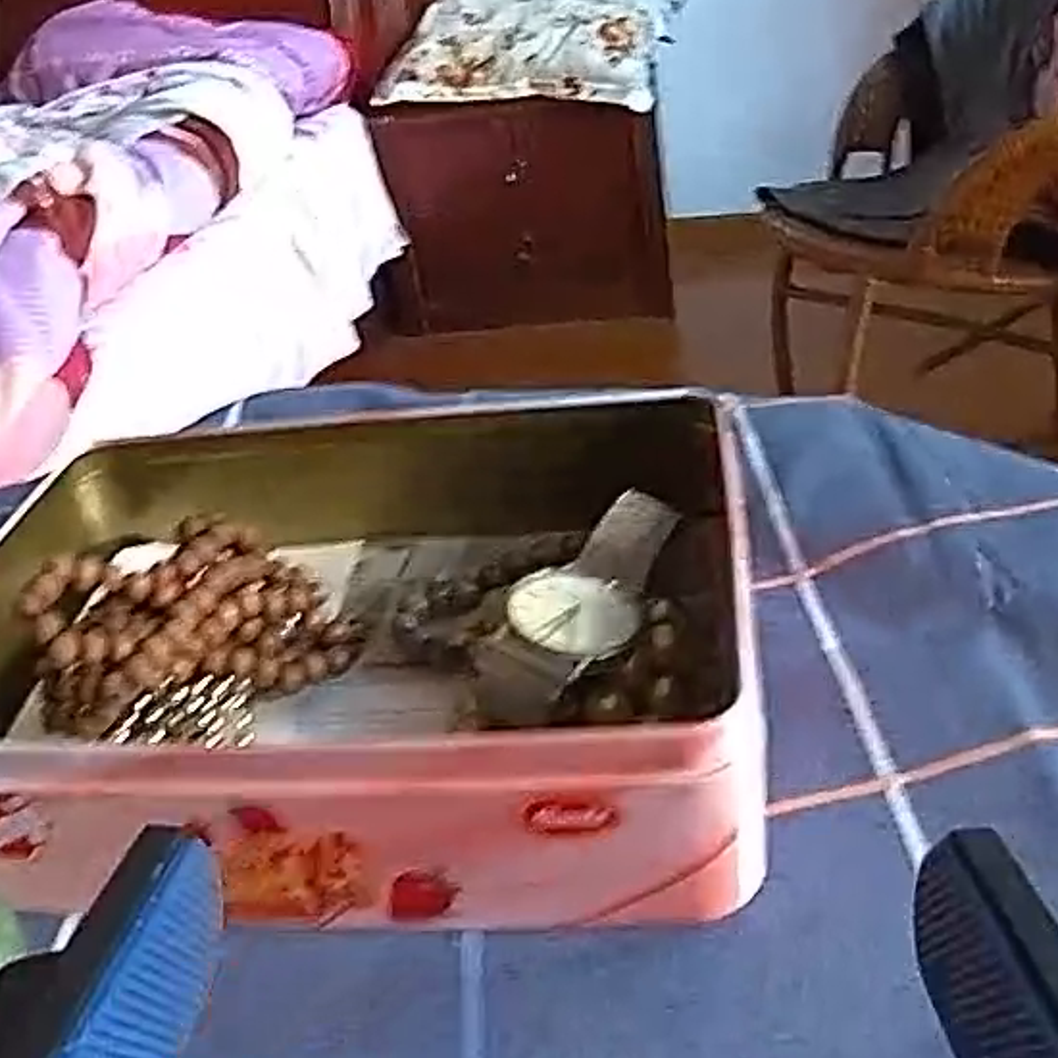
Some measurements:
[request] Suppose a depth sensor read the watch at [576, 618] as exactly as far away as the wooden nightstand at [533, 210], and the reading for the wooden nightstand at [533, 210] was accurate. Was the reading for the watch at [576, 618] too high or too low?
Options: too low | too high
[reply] too high
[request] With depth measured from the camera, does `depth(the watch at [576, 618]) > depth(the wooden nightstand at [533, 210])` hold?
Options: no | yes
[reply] no
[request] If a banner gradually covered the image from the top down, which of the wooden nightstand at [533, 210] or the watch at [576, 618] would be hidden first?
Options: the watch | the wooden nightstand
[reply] the wooden nightstand
